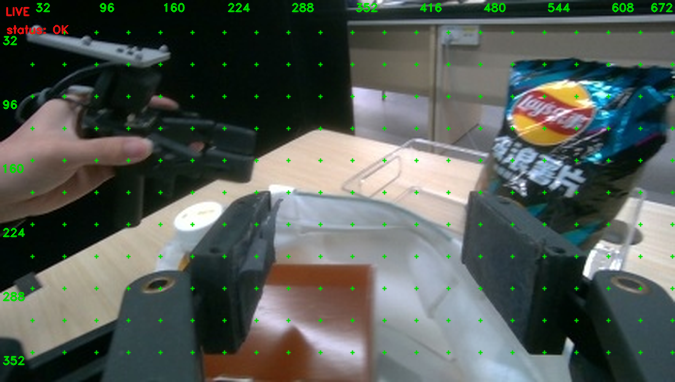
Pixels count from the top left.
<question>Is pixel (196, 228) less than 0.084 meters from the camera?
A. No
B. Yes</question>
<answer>A</answer>
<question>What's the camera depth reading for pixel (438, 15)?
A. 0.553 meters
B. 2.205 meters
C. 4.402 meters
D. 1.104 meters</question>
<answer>D</answer>
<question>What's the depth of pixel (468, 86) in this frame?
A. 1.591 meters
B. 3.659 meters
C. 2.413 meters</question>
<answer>A</answer>
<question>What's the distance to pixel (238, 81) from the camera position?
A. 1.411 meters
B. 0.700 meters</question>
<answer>A</answer>
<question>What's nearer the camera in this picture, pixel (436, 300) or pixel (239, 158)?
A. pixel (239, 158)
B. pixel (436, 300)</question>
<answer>B</answer>
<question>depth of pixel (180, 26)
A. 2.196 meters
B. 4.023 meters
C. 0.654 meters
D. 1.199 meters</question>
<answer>D</answer>
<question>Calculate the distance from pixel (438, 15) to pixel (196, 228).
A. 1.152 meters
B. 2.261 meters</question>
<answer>A</answer>
